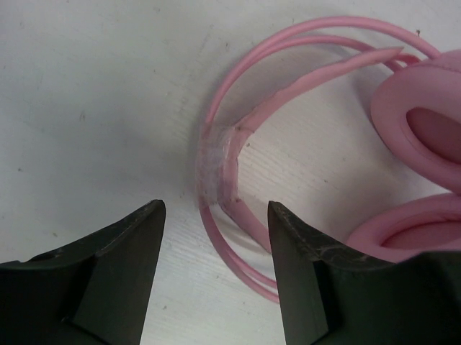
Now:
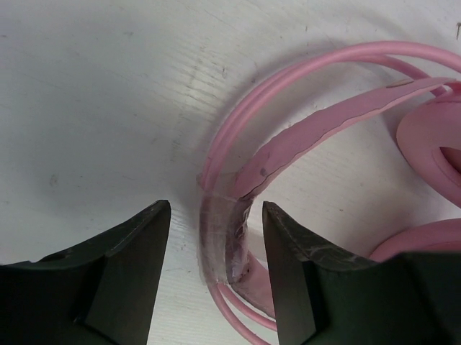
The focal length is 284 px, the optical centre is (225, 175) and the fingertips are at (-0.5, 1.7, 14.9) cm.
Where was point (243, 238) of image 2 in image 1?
[233, 170]
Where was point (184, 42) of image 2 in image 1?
[197, 19]
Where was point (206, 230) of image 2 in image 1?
[203, 155]
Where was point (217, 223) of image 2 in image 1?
[213, 148]
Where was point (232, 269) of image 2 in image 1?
[222, 192]
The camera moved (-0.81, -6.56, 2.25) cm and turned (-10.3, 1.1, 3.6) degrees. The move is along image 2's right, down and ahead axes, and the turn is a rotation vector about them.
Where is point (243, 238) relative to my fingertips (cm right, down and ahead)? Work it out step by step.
Match in image 1: (233, 170)
Lens distortion: small
With the camera's turn undone = (233, 170) rotated by (10.3, -1.1, -3.6) degrees = (226, 118)
Shift in y = 118 - 238 = -120 px
Pixels from centre = 118 - 175 = -57 px
Depth = (focal length * move down - pixels from centre * move ahead) / shift = (284 * (-6.56) - (-57) * 2.25) / (-120) = (-1863.04 - (-128.25)) / (-120) = -1734.79 / (-120) = 14.5 cm
Right of the camera = (x - centre x) * depth / focal length = (243 - 225) * 14.5 / 284 = 0.9 cm
Down from the camera = (y - centre y) * depth / focal length = (238 - 175) * 14.5 / 284 = 3.2 cm
From the fingertips = (right, down, depth) - fingertips = (0.9, 3.2, 14.5) - (-0.5, 1.7, 14.9) = (1.4, 1.5, -0.4) cm
Between the fingers? yes
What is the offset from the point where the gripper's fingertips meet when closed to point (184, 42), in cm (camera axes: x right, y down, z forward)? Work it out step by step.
Match in image 1: (197, 19)
Lens distortion: small
With the camera's turn undone = (197, 19) rotated by (10.3, -1.1, -3.6) degrees = (175, -53)
Shift in y = -53 - 42 = -95 px
Pixels from centre = -53 - 175 = -228 px
Depth = (focal length * move down - pixels from centre * move ahead) / shift = (284 * (-6.56) - (-228) * 2.25) / (-95) = (-1863.04 - (-513)) / (-95) = -1350.04 / (-95) = 14.2 cm
Right of the camera = (x - centre x) * depth / focal length = (184 - 225) * 14.2 / 284 = -2.0 cm
Down from the camera = (y - centre y) * depth / focal length = (42 - 175) * 14.2 / 284 = -6.6 cm
From the fingertips = (right, down, depth) - fingertips = (-2.0, -6.6, 14.2) - (-0.5, 1.7, 14.9) = (-1.5, -8.3, -0.7) cm
Between the fingers? no
